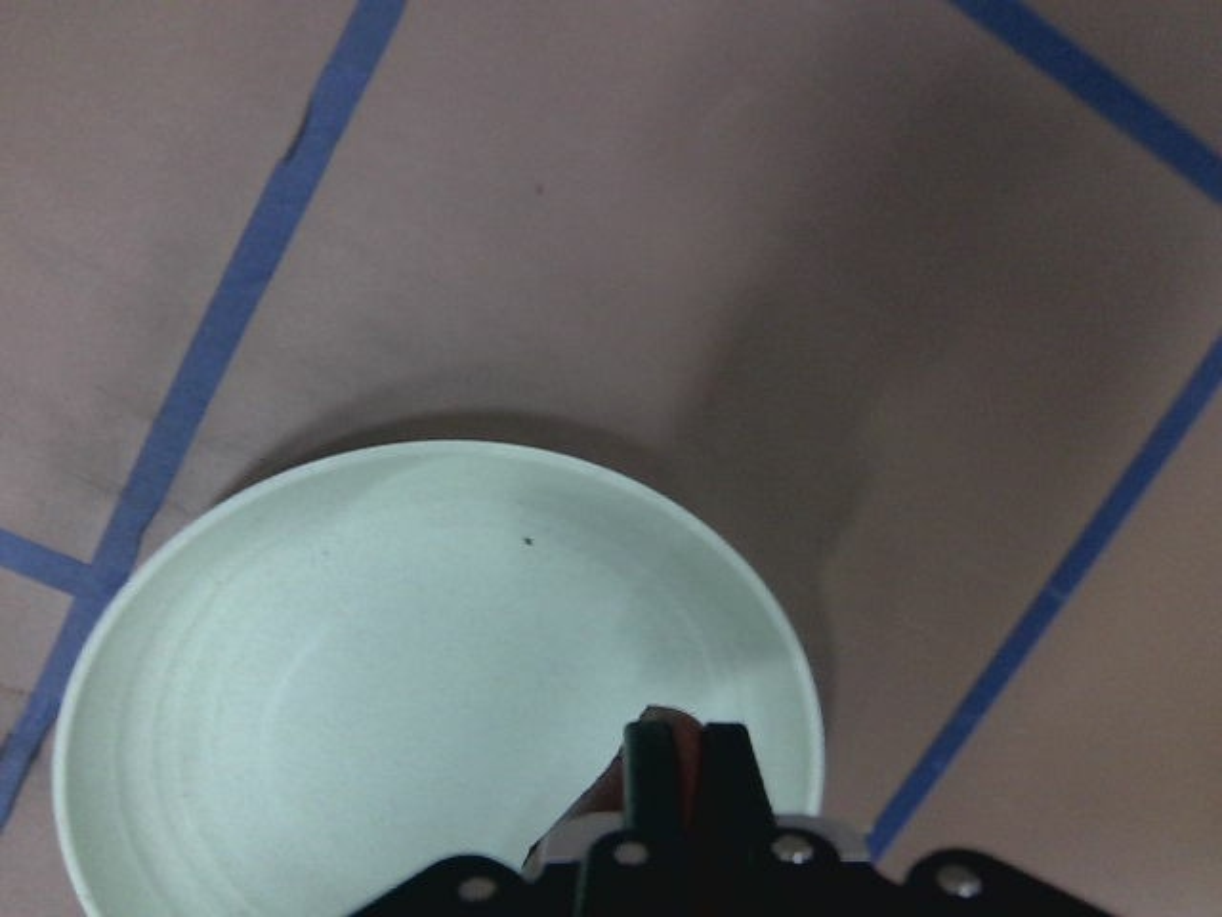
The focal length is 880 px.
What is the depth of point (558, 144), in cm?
22.0
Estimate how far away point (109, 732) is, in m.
0.23
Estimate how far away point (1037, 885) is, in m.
0.10
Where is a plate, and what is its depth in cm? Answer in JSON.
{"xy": [371, 673], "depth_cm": 24.7}
